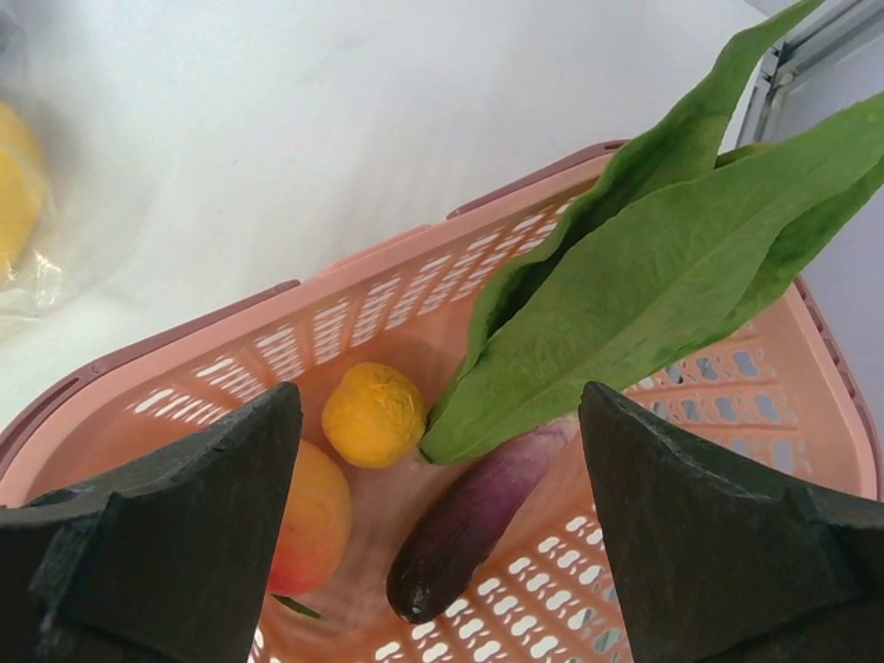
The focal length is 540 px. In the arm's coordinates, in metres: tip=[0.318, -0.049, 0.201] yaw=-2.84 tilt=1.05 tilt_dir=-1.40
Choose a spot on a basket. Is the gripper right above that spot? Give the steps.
Basket: pixel (209, 325)
Going straight down, the gripper lands at: (382, 399)
Gap right in the picture ≈ -0.065 m
Gap up in the picture ≈ 0.019 m
Picture right, in the arm's axes = (cos(yaw), sin(yaw)) = (cos(-2.84), sin(-2.84)) = (-0.955, -0.297)
Picture up, in the arm's axes = (-sin(yaw), cos(yaw)) = (0.297, -0.955)
Move = gap right * picture right + gap up * picture up = -0.065 * (-0.955, -0.297) + 0.019 * (0.297, -0.955) = (0.068, 0.001) m
Goal = tip + move = (0.318, -0.049) + (0.068, 0.001) = (0.386, -0.048) m
Distance to move = sqrt(0.068^2 + 0.001^2) = 0.068 m
Lined up (within 0.02 m)? 0.068 >= 0.02, so no
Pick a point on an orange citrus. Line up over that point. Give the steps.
Orange citrus: pixel (375, 412)
Going straight down, the gripper lands at: (382, 399)
Gap right in the picture ≈ -0.003 m
Gap up in the picture ≈ -0.007 m
Picture right, in the arm's axes = (cos(yaw), sin(yaw)) = (cos(-2.84), sin(-2.84)) = (-0.955, -0.297)
Picture up, in the arm's axes = (-sin(yaw), cos(yaw)) = (0.297, -0.955)
Move = gap right * picture right + gap up * picture up = -0.003 * (-0.955, -0.297) + (-0.007) * (0.297, -0.955) = (0.001, 0.008) m
Goal = tip + move = (0.318, -0.049) + (0.001, 0.008) = (0.319, -0.041) m
Distance to move = sqrt(0.001^2 + 0.008^2) = 0.008 m
Lined up to begin with (within 0.02 m)? 0.008 < 0.02, so yes
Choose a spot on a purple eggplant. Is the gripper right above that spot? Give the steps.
Purple eggplant: pixel (470, 525)
Going straight down, the gripper lands at: (382, 399)
Gap right in the picture ≈ 0.053 m
Gap up in the picture ≈ -0.070 m
Picture right, in the arm's axes = (cos(yaw), sin(yaw)) = (cos(-2.84), sin(-2.84)) = (-0.955, -0.297)
Picture up, in the arm's axes = (-sin(yaw), cos(yaw)) = (0.297, -0.955)
Move = gap right * picture right + gap up * picture up = 0.053 * (-0.955, -0.297) + (-0.070) * (0.297, -0.955) = (-0.071, 0.051) m
Goal = tip + move = (0.318, -0.049) + (-0.071, 0.051) = (0.247, 0.002) m
Distance to move = sqrt((-0.071)^2 + 0.051^2) = 0.087 m
Lined up (within 0.02 m)? 0.087 >= 0.02, so no
